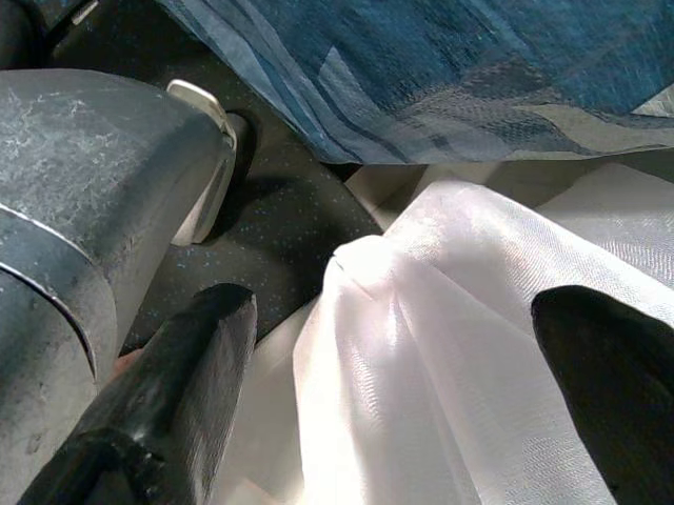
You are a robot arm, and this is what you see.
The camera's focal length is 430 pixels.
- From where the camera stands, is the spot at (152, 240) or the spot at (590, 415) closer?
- The spot at (590, 415)
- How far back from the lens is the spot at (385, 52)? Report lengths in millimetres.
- About 152 mm
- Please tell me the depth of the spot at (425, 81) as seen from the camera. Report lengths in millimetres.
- About 153 mm
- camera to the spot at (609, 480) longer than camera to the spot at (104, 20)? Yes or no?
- No
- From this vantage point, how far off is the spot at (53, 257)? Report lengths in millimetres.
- About 86 mm
